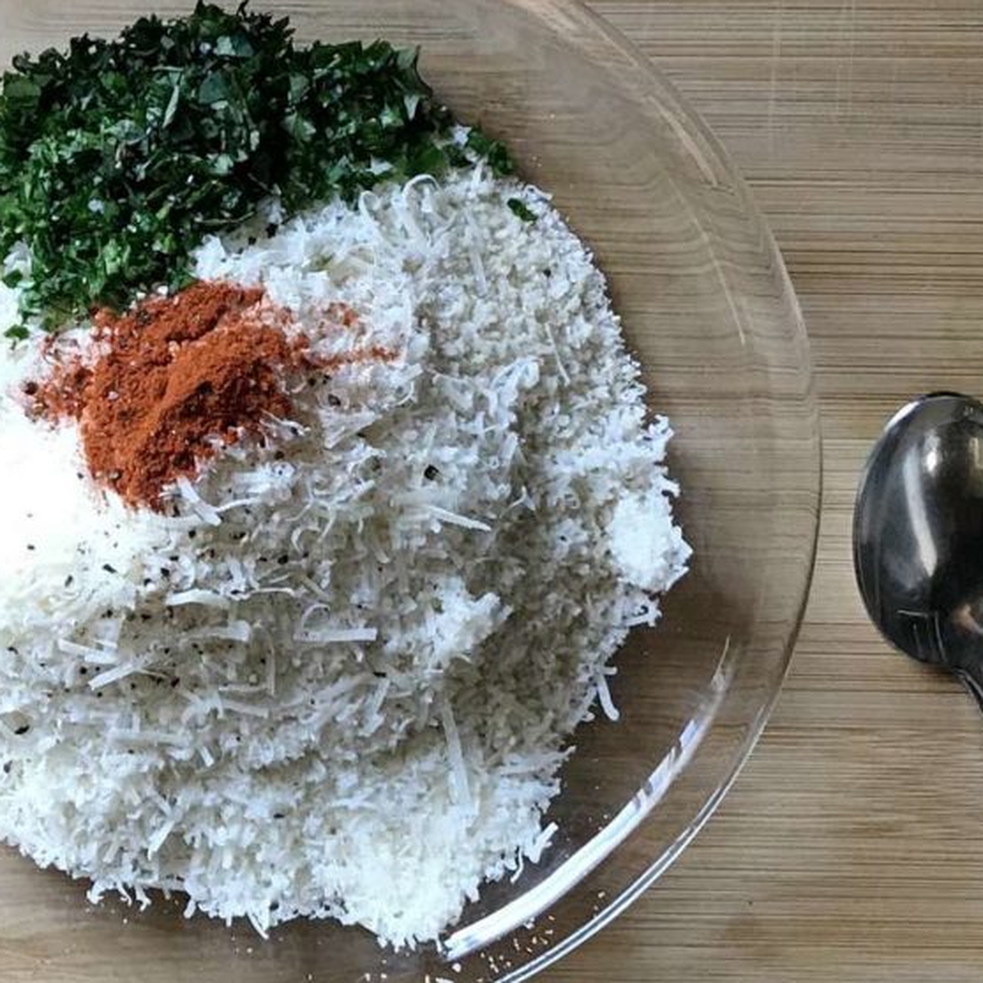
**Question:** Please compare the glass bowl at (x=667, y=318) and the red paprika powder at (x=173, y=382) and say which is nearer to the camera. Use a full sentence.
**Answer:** Weighing the glass bowl at (x=667, y=318) against the red paprika powder at (x=173, y=382) for camera distance, the nearer is the red paprika powder.

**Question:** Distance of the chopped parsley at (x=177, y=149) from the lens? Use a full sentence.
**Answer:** The chopped parsley at (x=177, y=149) appears at a camera distance of 20.3 in.

